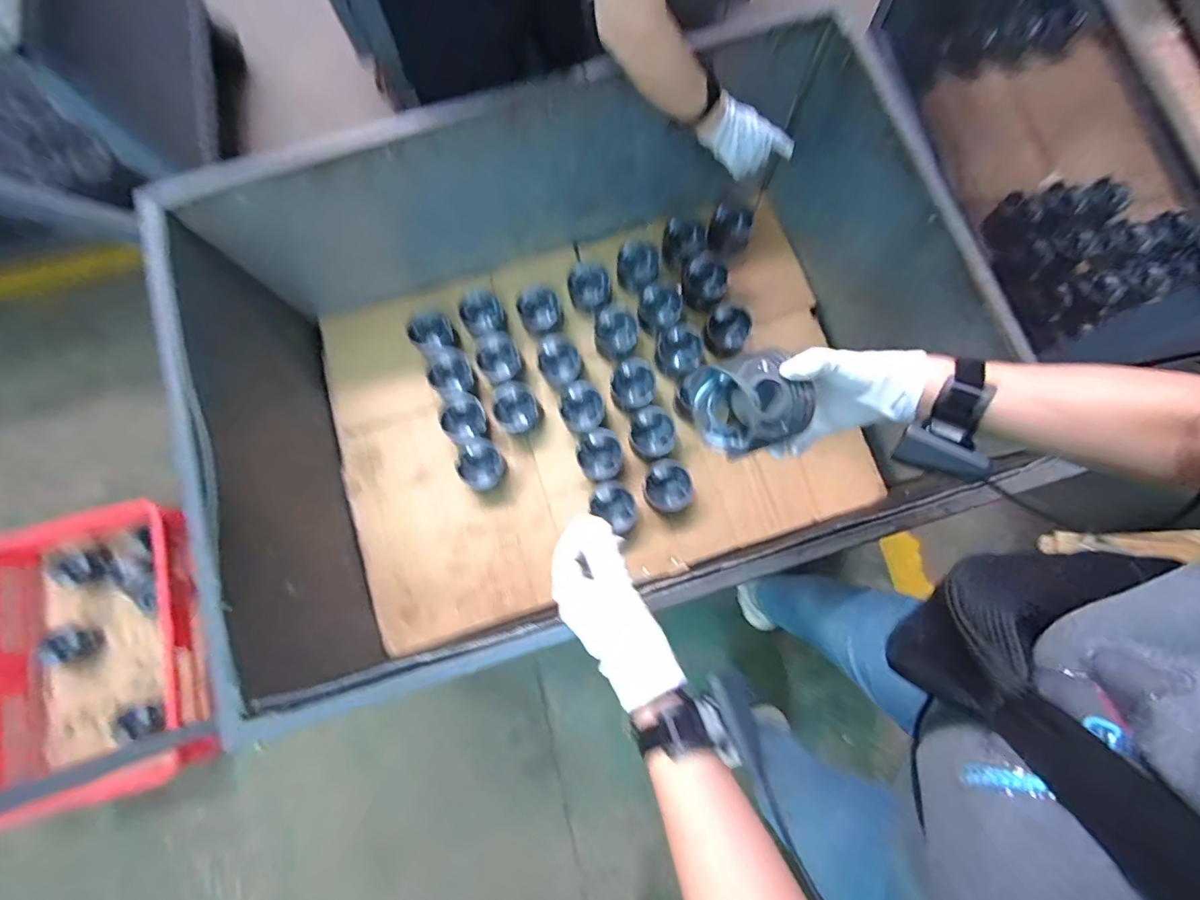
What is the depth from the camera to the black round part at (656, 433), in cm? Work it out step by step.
Edges: (652, 404), (652, 461)
Actual size across the line of sight ≈ 11.0 cm
Size in the image = 461 - 404 = 57 px
Focal length ≈ 510 px
Depth = focal length × actual size / size in the image = 510 × 11.0 / 57 = 98.4 cm
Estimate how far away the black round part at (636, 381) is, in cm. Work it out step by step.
Edges: (630, 357), (630, 413)
Actual size across the line of sight ≈ 11.0 cm
Size in the image = 413 - 357 = 56 px
Depth = focal length × actual size / size in the image = 510 × 11.0 / 56 = 100.2 cm
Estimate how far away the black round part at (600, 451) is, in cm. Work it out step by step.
Edges: (599, 427), (599, 483)
Actual size across the line of sight ≈ 10.8 cm
Size in the image = 483 - 427 = 56 px
Depth = focal length × actual size / size in the image = 510 × 10.8 / 56 = 98.4 cm
